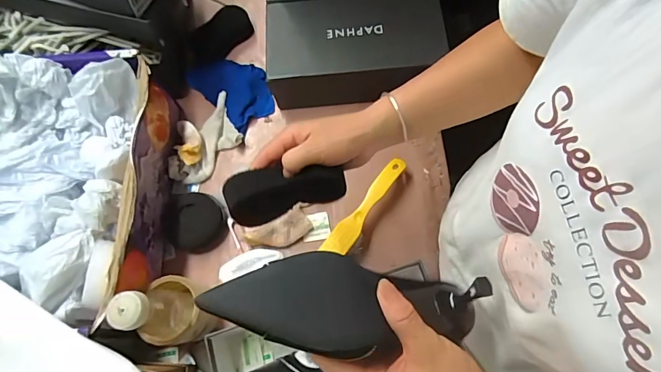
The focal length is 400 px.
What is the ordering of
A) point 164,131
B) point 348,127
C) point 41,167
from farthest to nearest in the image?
point 164,131, point 41,167, point 348,127

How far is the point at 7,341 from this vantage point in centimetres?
46.1

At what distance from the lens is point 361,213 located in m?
0.623

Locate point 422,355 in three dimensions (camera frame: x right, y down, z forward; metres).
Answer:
(0.066, 0.120, 0.280)

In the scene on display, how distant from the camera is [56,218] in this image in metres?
0.536

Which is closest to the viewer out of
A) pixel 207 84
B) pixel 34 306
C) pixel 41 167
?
pixel 34 306

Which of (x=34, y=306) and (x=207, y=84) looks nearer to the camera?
(x=34, y=306)

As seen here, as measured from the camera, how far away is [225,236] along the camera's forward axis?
649 millimetres

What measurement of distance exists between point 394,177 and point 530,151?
356mm

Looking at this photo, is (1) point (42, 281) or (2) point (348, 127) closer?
(2) point (348, 127)

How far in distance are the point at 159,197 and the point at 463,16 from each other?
1287 millimetres

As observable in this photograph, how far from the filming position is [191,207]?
64.3cm

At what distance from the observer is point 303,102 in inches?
28.09

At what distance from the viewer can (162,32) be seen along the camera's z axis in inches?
26.86

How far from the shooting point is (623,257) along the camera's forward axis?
0.215 meters

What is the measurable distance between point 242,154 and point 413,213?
312 millimetres

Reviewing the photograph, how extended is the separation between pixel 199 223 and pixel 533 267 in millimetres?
503

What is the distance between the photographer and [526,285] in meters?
0.292

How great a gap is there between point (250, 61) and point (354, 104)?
226 millimetres

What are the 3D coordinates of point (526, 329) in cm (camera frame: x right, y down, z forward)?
(15.2, 11.1, 30.0)

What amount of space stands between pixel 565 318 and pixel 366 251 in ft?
1.226

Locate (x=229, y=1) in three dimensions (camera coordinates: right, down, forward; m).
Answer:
(-0.193, -0.354, 0.787)

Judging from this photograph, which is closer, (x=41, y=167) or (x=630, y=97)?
(x=630, y=97)
